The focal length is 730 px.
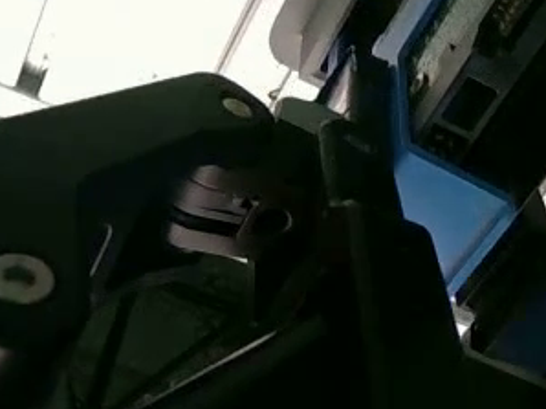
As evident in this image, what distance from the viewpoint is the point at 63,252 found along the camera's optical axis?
0.077 meters

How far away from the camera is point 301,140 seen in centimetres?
12.1

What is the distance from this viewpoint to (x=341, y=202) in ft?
0.346

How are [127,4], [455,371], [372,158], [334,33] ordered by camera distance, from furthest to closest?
[127,4], [334,33], [372,158], [455,371]

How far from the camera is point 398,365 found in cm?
7.6

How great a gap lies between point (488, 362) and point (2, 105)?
0.244m

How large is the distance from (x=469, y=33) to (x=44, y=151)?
6.5 cm

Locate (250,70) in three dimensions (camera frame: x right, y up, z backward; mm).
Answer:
(-8, 50, -272)

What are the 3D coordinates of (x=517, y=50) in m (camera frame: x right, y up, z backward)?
(0.036, 0.023, -0.103)

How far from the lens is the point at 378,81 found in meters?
0.143

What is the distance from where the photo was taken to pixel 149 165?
96mm

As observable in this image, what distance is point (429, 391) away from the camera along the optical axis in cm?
7.4

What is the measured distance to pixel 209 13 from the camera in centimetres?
26.2

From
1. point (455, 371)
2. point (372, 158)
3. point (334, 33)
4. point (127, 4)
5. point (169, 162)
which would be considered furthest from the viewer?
point (127, 4)

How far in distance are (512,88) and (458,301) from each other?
43 millimetres

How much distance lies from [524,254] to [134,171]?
6.8 centimetres

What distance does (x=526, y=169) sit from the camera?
0.366 ft

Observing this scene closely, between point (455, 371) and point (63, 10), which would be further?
point (63, 10)

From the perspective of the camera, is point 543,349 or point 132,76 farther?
point 132,76

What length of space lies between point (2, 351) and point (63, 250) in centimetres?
1.3

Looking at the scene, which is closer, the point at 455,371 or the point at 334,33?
the point at 455,371

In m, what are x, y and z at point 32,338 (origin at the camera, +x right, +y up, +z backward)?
(-0.021, -0.012, -0.068)

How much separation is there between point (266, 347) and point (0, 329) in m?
0.028
